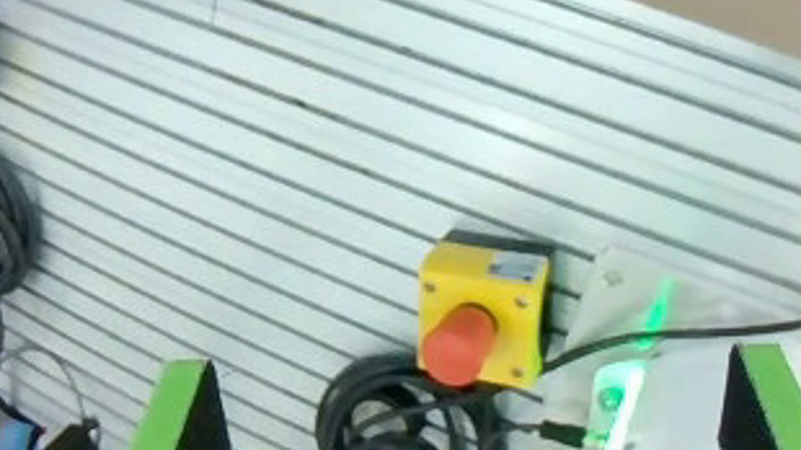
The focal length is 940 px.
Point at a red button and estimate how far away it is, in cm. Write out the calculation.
Position in the image: (456, 347)
Endpoints: (439, 379), (479, 306)
Size in pixels = √((479 - 439)² + (379 - 306)²) = 83 px
Real size ≈ 4.9 cm
Distance from the camera = focal length × real size / size in pixels = 940 × 4.9 / 83 = 55.5 cm
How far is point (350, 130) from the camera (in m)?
0.613
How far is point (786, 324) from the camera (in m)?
0.532
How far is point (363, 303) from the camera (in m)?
0.655
